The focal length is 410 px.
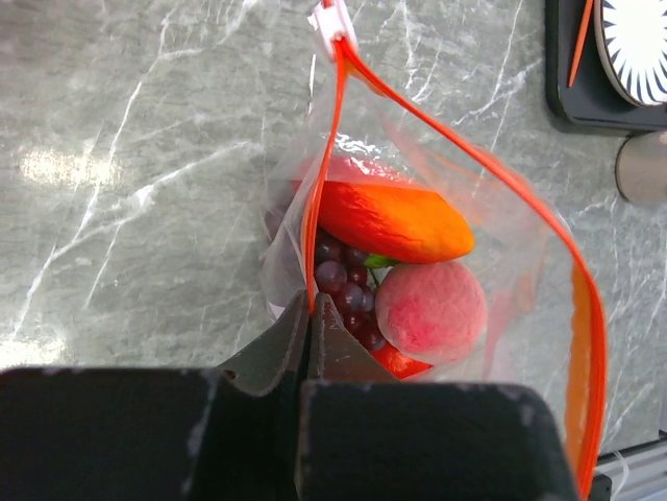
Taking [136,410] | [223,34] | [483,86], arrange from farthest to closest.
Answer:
[483,86] → [223,34] → [136,410]

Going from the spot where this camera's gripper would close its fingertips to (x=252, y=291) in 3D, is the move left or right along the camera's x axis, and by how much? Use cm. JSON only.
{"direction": "left", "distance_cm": 5.4}

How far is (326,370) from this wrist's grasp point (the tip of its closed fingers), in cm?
7.1

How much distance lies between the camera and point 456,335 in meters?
0.252

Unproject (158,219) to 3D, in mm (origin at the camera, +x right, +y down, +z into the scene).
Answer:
(-117, -23, 276)

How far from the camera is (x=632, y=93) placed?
0.488 m

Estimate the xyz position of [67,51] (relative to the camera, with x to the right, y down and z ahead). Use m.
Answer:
(-0.162, -0.123, 0.246)

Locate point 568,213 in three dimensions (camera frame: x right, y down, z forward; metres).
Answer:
(0.273, -0.046, 0.467)

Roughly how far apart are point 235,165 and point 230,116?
3.5 centimetres

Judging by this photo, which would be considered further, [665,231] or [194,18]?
[665,231]

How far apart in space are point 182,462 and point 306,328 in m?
0.077

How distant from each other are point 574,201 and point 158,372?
53.3 centimetres

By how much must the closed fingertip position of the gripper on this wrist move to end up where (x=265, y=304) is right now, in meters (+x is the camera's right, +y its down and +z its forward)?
(-0.045, 0.021, 0.164)

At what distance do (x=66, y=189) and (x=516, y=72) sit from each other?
1.367 ft

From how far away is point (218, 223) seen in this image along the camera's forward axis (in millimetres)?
293

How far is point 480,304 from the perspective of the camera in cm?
26.2

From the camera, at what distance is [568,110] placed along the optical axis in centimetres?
44.8

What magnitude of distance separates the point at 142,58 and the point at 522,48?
0.365 m

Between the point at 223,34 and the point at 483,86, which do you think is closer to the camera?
the point at 223,34

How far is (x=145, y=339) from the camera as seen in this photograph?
0.277 metres

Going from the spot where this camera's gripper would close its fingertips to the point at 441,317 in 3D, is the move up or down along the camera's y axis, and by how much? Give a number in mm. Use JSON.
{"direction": "down", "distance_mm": 22}

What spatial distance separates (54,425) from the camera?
0.031 m

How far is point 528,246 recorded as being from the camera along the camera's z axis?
44.0 centimetres

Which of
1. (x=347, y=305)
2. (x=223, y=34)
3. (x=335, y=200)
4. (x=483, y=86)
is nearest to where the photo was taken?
(x=335, y=200)

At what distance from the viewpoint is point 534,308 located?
0.451 meters

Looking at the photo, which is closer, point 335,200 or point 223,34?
point 335,200
